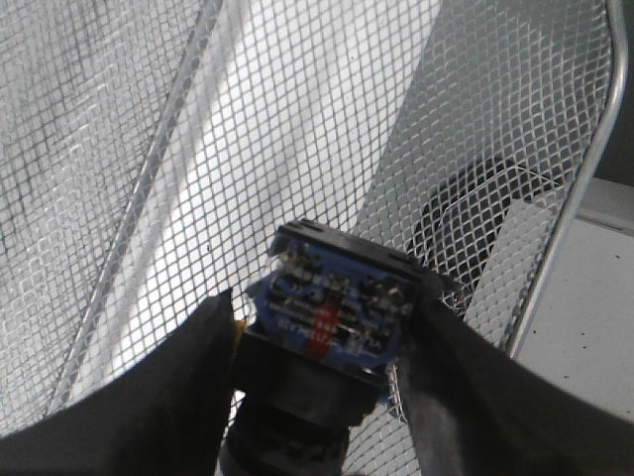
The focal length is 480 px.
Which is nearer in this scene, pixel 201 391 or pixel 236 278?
pixel 201 391

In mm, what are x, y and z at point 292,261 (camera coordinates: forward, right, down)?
(109, -6, 10)

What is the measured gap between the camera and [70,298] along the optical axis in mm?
231

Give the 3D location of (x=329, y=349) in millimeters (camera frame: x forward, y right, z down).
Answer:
(106, 2, 29)

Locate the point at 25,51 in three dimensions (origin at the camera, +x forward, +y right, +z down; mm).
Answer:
(214, -128, -72)

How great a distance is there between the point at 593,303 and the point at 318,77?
1.771ft

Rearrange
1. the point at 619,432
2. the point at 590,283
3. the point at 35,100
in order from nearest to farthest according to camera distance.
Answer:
the point at 619,432, the point at 35,100, the point at 590,283

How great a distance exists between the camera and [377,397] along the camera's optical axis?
0.11 meters

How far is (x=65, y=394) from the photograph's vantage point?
0.23m

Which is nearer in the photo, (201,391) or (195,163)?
(201,391)

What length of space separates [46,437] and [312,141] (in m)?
0.18

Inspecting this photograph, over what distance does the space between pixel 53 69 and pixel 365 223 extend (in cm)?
15.6

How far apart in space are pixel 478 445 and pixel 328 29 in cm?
19.5

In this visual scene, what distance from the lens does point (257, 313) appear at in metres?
0.11

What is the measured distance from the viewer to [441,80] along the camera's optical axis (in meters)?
0.24

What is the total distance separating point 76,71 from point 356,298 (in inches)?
7.14

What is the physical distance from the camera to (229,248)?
0.23 m

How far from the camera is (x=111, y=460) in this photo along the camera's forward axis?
60 mm

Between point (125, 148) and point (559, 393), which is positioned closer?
point (559, 393)

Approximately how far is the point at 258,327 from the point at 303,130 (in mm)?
134

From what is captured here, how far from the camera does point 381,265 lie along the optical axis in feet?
0.35

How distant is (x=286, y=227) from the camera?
11.2 cm

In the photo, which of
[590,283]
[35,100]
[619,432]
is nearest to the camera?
[619,432]
